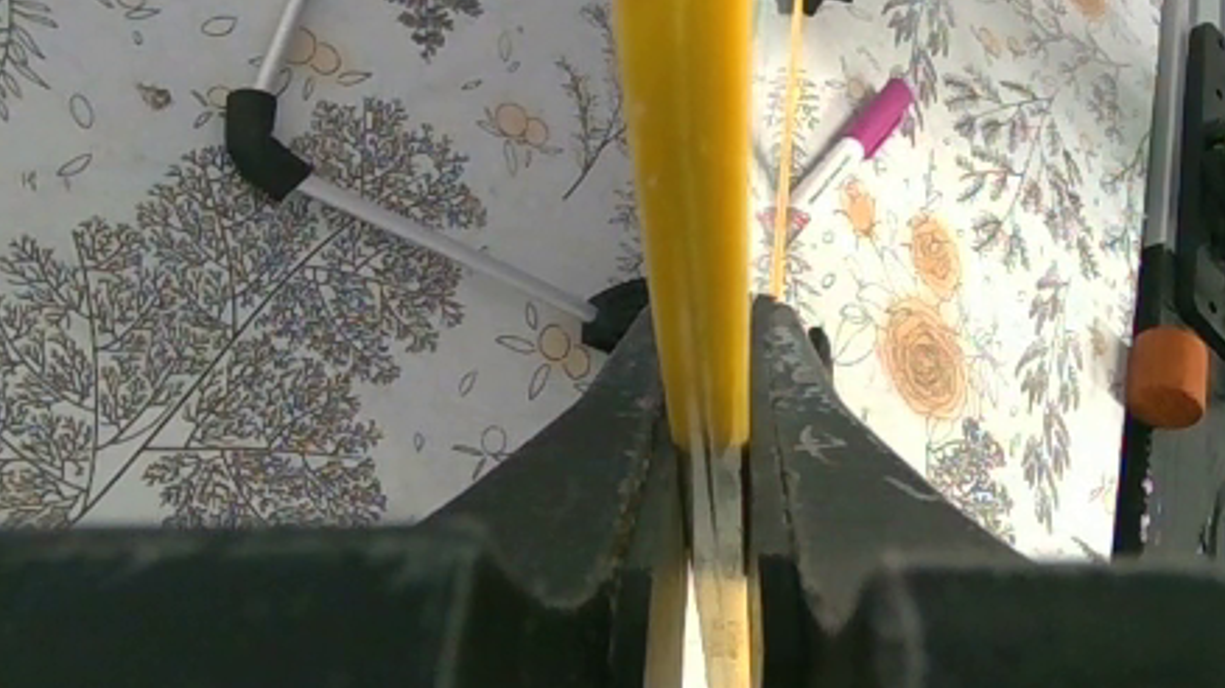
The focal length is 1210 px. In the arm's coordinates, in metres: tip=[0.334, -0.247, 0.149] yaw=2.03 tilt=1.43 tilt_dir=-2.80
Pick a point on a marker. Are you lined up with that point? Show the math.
Marker: pixel (876, 118)
Where the gripper would land if lowered vertically: (283, 531)
Error right in the image ≈ 0.176 m
Error up in the image ≈ 0.165 m
Image right, in the arm's axes = (cos(yaw), sin(yaw)) = (cos(2.03), sin(2.03)) = (-0.443, 0.896)
Image up, in the arm's axes = (-sin(yaw), cos(yaw)) = (-0.896, -0.443)
Move = error right * image right + error up * image up = 0.176 * (-0.443, 0.896) + 0.165 * (-0.896, -0.443) = (-0.226, 0.085) m
Goal = tip + move = (0.334, -0.247) + (-0.226, 0.085) = (0.108, -0.162) m
Distance to move = sqrt((-0.226)^2 + 0.085^2) = 0.241 m
Lined up (within 0.02 m)? 0.241 >= 0.02, so no
